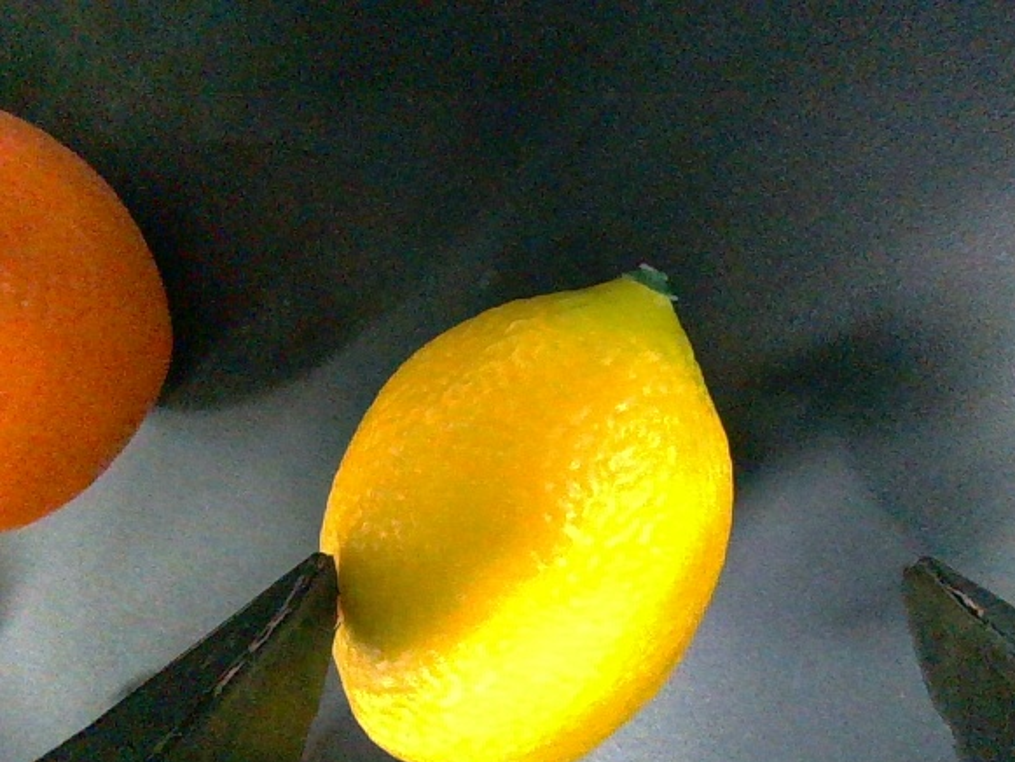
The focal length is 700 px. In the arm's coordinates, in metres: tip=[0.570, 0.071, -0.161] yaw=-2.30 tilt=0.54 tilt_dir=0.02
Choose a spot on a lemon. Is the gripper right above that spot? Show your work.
Lemon: at (533, 523)
Going straight down, the gripper lands at: (614, 584)
Offset right in the image ≈ -0.006 m
Offset up in the image ≈ 0.012 m
Image right, in the arm's axes = (cos(yaw), sin(yaw)) = (cos(-2.30), sin(-2.30)) = (-0.666, -0.746)
Image up, in the arm's axes = (-sin(yaw), cos(yaw)) = (0.746, -0.666)
Move = offset right * image right + offset up * image up = -0.006 * (-0.666, -0.746) + 0.012 * (0.746, -0.666) = (0.013, -0.004) m
New position = tip + move = (0.570, 0.071) + (0.013, -0.004) = (0.583, 0.067) m
Distance to move = sqrt(0.013^2 + (-0.004)^2) = 0.014 m
Lined up (within 0.02 m)? 0.014 < 0.02, so yes
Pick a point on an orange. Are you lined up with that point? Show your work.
Orange: at (70, 313)
Going straight down, the gripper lands at: (614, 584)
Offset right in the image ≈ -0.107 m
Offset up in the image ≈ 0.037 m
Image right, in the arm's axes = (cos(yaw), sin(yaw)) = (cos(-2.30), sin(-2.30)) = (-0.666, -0.746)
Image up, in the arm's axes = (-sin(yaw), cos(yaw)) = (0.746, -0.666)
Move = offset right * image right + offset up * image up = -0.107 * (-0.666, -0.746) + 0.037 * (0.746, -0.666) = (0.099, 0.055) m
New position = tip + move = (0.570, 0.071) + (0.099, 0.055) = (0.669, 0.126) m
Distance to move = sqrt(0.099^2 + 0.055^2) = 0.113 m
Lined up (within 0.02 m)? 0.113 >= 0.02, so no
